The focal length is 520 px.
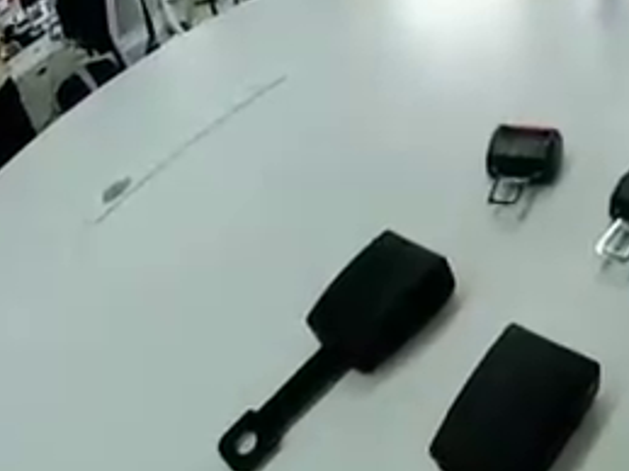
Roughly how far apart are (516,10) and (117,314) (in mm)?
592

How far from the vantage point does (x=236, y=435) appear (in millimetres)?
249

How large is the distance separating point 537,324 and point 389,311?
0.078 metres

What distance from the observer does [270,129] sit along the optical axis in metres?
0.494

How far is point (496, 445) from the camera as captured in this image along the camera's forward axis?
7.23 inches

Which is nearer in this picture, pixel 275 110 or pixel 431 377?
pixel 431 377

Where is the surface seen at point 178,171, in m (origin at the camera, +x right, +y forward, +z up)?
(-0.135, 0.491, 0.063)

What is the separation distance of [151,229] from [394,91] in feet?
0.845

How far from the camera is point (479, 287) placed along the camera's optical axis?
0.275 m

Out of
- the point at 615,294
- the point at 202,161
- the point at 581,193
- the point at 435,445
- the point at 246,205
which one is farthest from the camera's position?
the point at 202,161

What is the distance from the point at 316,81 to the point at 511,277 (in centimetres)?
36.0

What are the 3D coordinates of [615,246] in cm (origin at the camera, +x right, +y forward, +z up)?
(17.5, 26.5, -0.3)

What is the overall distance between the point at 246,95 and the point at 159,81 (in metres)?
0.249

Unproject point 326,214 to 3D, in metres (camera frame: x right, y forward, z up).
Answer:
(0.008, 0.365, 0.014)

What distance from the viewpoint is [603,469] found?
0.178 m

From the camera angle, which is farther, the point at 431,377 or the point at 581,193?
the point at 581,193

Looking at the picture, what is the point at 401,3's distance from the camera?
739mm

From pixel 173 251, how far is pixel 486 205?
9.29 inches

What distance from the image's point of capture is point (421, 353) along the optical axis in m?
0.255

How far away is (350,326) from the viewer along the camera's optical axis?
26.0cm

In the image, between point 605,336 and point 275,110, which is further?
point 275,110

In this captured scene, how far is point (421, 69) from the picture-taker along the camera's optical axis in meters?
0.513

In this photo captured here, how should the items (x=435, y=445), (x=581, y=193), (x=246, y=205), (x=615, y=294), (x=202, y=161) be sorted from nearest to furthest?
(x=435, y=445), (x=615, y=294), (x=581, y=193), (x=246, y=205), (x=202, y=161)
